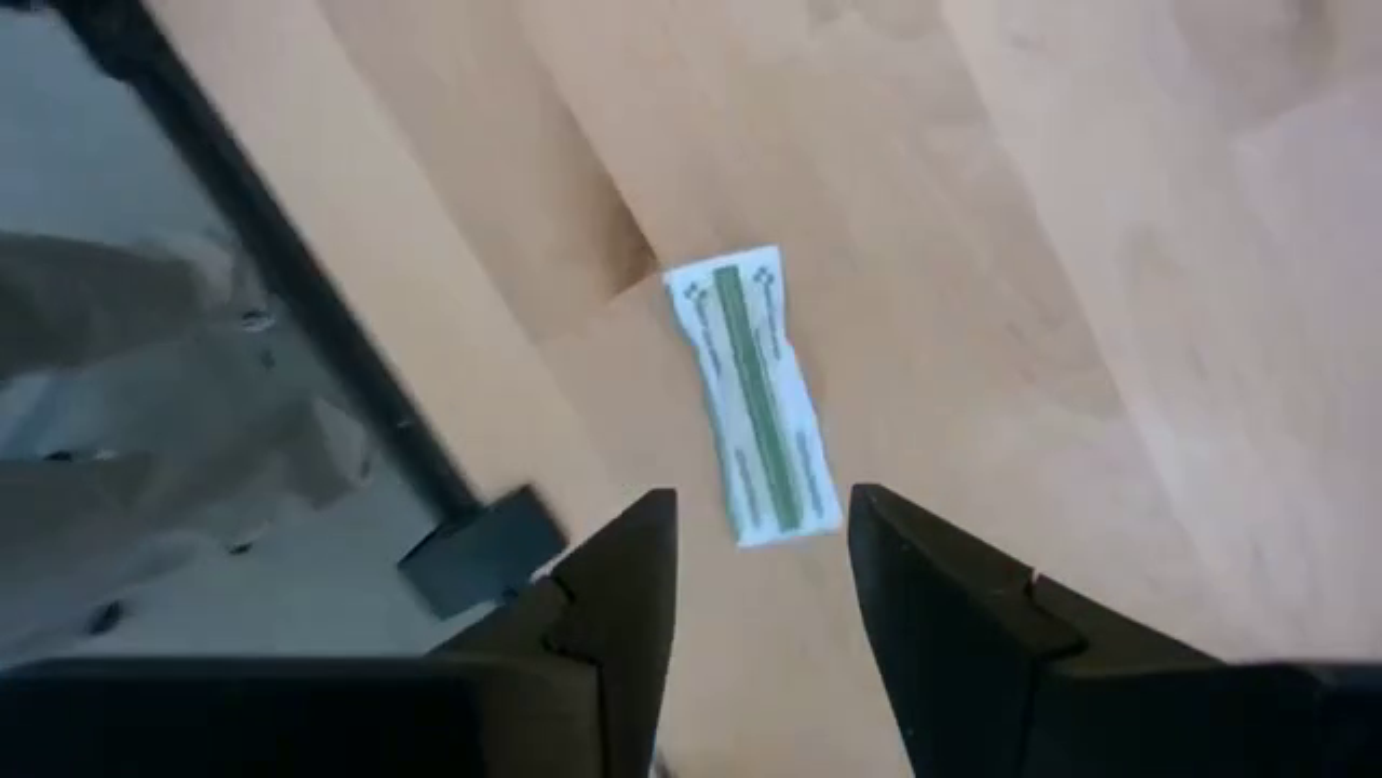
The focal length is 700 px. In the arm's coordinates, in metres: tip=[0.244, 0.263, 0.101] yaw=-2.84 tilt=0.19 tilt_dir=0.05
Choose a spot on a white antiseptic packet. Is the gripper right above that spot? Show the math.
White antiseptic packet: at (726, 290)
Spot straight below the gripper: (795, 356)
Error right in the picture ≈ -0.019 m
Error up in the picture ≈ 0.019 m
Picture right, in the arm's axes = (cos(yaw), sin(yaw)) = (cos(-2.84), sin(-2.84)) = (-0.955, -0.297)
Picture up, in the arm's axes = (-sin(yaw), cos(yaw)) = (0.297, -0.955)
Move = error right · picture right + error up · picture up = -0.019 · (-0.955, -0.297) + 0.019 · (0.297, -0.955) = (0.024, -0.013) m
Goal = tip + move = (0.244, 0.263) + (0.024, -0.013) = (0.268, 0.250) m
Distance to move = √(0.024² + (-0.013)²) = 0.027 m
Lined up (within 0.02 m)? 0.027 ≥ 0.02, so no
